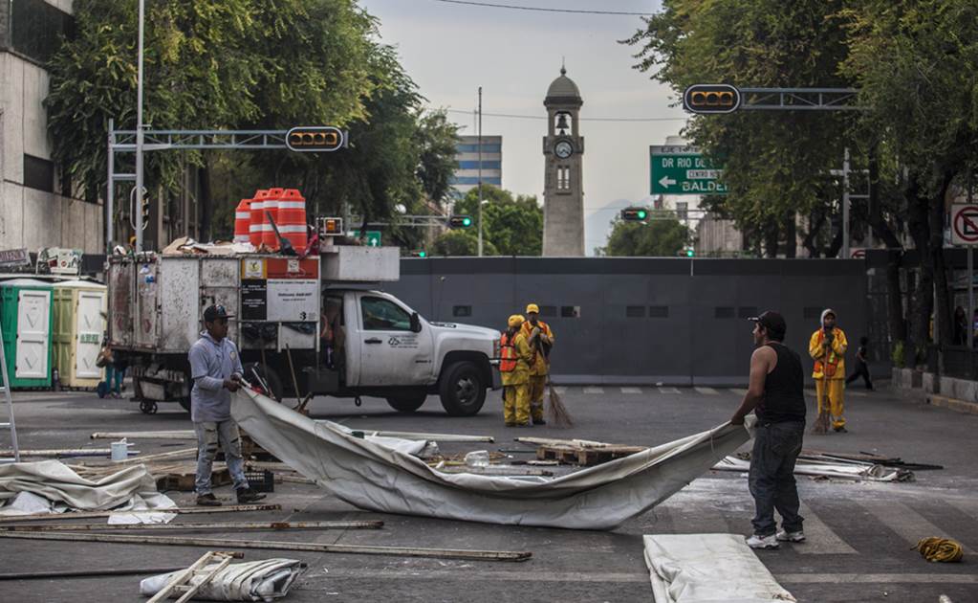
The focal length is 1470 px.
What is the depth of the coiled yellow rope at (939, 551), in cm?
1057.0
